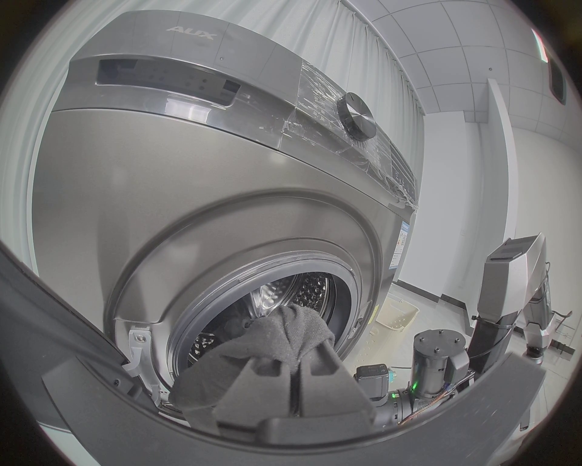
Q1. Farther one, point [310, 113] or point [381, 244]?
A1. Point [381, 244]

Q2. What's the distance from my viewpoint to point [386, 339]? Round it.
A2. Approximately 48 cm

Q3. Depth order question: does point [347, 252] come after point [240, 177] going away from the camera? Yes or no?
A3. Yes

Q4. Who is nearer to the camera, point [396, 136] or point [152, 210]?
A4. Point [152, 210]

